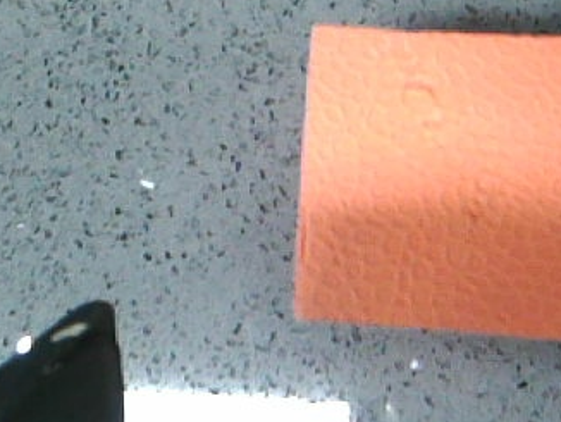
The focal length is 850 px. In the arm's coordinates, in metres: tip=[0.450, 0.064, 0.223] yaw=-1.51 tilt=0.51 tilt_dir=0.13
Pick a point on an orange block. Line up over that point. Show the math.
Orange block: pixel (451, 152)
Going straight down, the gripper lands at: (429, 330)
Error right in the picture ≈ 0.005 m
Error up in the picture ≈ 0.035 m
Picture right, in the arm's axes = (cos(yaw), sin(yaw)) = (cos(-1.51), sin(-1.51)) = (0.061, -0.998)
Picture up, in the arm's axes = (-sin(yaw), cos(yaw)) = (0.998, 0.061)
Move = error right × picture right + error up × picture up = 0.005 × (0.061, -0.998) + 0.035 × (0.998, 0.061) = (0.035, -0.003) m
Target = tip + move = (0.450, 0.064) + (0.035, -0.003) = (0.485, 0.061) m
Distance to move = √(0.035² + (-0.003)²) = 0.035 m
Lined up before the move (within 0.02 m)? 0.035 ≥ 0.02, so no
